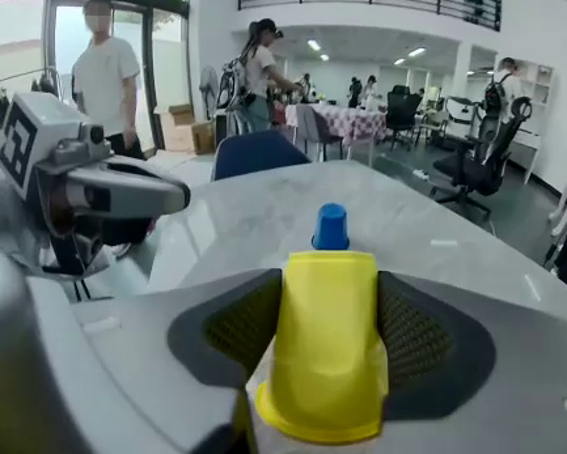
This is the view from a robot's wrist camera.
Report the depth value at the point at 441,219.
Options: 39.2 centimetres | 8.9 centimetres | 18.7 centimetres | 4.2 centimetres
39.2 centimetres
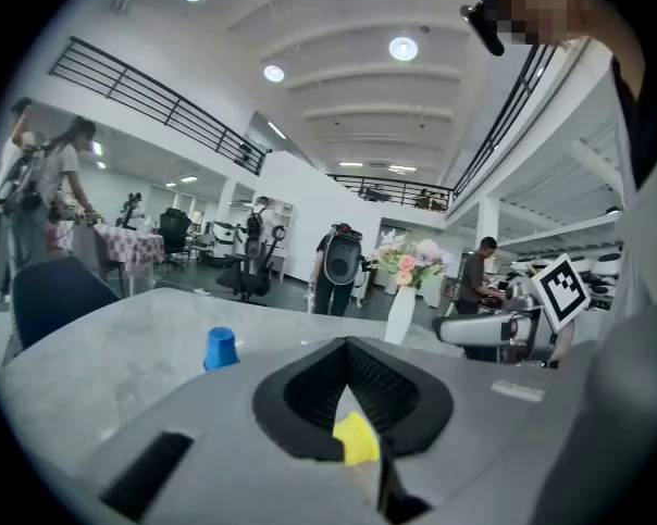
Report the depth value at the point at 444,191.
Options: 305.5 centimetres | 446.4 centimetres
446.4 centimetres
